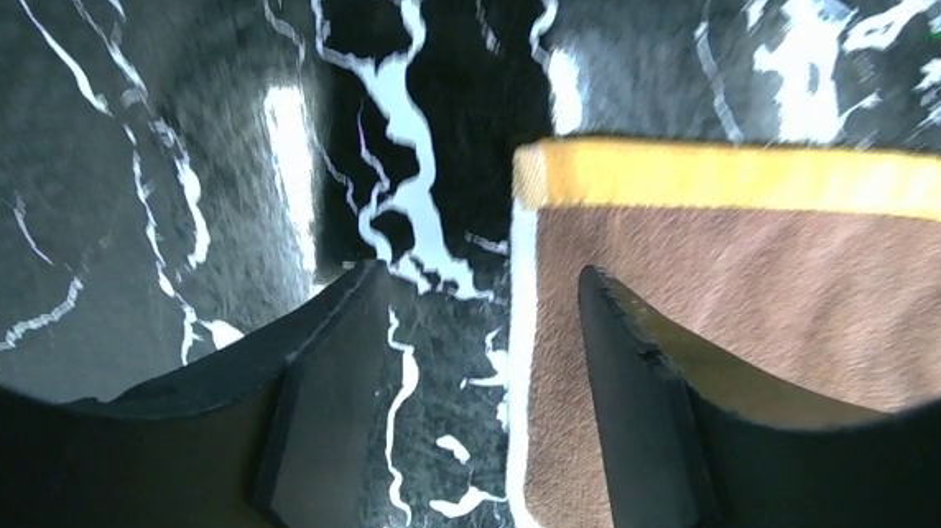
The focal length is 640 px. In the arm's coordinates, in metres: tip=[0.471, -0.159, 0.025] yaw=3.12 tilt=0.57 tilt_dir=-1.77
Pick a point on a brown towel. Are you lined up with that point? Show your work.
Brown towel: pixel (852, 273)
Where the gripper would land: (477, 263)
Error right in the picture ≈ 0.102 m
Error up in the picture ≈ -0.005 m
Picture right, in the arm's axes = (cos(yaw), sin(yaw)) = (cos(3.12), sin(3.12)) = (-1.000, 0.022)
Picture up, in the arm's axes = (-sin(yaw), cos(yaw)) = (-0.022, -1.000)
Move = error right · picture right + error up · picture up = 0.102 · (-1.000, 0.022) + (-0.005) · (-0.022, -1.000) = (-0.102, 0.007) m
New position = tip + move = (0.471, -0.159) + (-0.102, 0.007) = (0.369, -0.152) m
Distance to move = √((-0.102)² + 0.007²) = 0.102 m
Lined up (within 0.02 m)? 0.102 ≥ 0.02, so no
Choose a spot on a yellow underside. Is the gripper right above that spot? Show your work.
Yellow underside: pixel (593, 171)
Where the gripper would land: (477, 263)
Error right in the picture ≈ 0.028 m
Error up in the picture ≈ 0.024 m
Picture right, in the arm's axes = (cos(yaw), sin(yaw)) = (cos(3.12), sin(3.12)) = (-1.000, 0.022)
Picture up, in the arm's axes = (-sin(yaw), cos(yaw)) = (-0.022, -1.000)
Move = error right · picture right + error up · picture up = 0.028 · (-1.000, 0.022) + 0.024 · (-0.022, -1.000) = (-0.029, -0.023) m
New position = tip + move = (0.471, -0.159) + (-0.029, -0.023) = (0.442, -0.182) m
Distance to move = √((-0.029)² + (-0.023)²) = 0.037 m
Lined up (within 0.02 m)? 0.037 ≥ 0.02, so no
